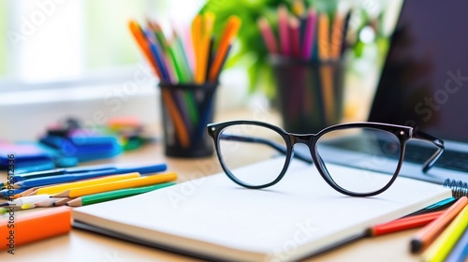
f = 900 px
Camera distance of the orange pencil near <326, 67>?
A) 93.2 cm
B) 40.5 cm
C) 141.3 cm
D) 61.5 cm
A
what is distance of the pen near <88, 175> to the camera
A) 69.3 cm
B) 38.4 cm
A
